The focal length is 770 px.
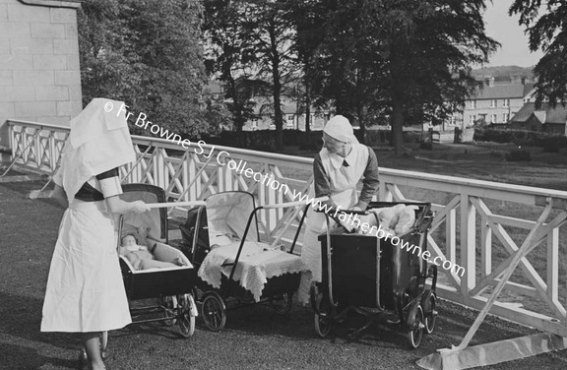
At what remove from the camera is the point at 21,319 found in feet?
21.3

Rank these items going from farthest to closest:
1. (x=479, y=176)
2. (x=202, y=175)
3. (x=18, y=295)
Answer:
(x=479, y=176) → (x=202, y=175) → (x=18, y=295)

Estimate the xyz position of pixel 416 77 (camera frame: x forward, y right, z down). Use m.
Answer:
(40.09, 6.95, -5.62)

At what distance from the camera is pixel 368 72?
41.3 metres

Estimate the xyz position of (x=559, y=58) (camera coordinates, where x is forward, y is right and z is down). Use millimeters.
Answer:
(33265, 11947, -5473)

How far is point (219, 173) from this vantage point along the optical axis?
34.3 ft

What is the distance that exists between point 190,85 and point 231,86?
14.5 m

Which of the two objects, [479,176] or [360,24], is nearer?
[479,176]

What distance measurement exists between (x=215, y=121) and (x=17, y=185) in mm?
30003

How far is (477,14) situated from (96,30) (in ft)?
67.2

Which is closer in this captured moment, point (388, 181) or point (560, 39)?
point (388, 181)

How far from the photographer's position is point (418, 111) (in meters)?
42.8

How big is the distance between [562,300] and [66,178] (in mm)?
10852

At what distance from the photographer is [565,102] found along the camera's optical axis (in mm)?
36476

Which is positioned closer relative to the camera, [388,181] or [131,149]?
[131,149]

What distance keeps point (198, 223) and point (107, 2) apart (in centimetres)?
2891

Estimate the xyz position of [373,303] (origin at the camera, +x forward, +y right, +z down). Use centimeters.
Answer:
(557, 65, 86)

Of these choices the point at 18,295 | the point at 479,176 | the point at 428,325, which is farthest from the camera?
the point at 479,176

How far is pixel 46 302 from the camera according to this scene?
15.9 ft

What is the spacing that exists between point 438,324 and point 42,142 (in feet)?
41.5

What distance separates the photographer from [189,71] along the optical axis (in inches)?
1571

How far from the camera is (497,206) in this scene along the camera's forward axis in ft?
65.9

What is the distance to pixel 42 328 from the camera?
15.8 feet
